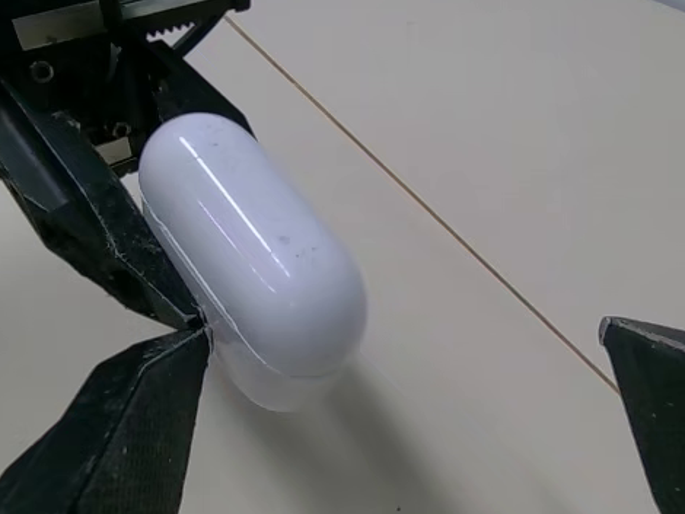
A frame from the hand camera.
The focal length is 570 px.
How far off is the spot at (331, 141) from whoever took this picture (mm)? Roughly 419 mm from the viewpoint.
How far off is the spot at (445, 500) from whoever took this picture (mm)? Roughly 217 mm from the viewpoint.
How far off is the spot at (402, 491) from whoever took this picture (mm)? Roughly 220 mm from the viewpoint.
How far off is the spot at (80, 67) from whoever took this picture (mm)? Roughly 142 mm from the viewpoint.
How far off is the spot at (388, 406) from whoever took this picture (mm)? Roughly 249 mm from the viewpoint.
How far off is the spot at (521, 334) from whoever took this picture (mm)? Roughly 279 mm from the viewpoint.
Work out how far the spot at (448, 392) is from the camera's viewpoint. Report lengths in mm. Its depth is about 255 mm.
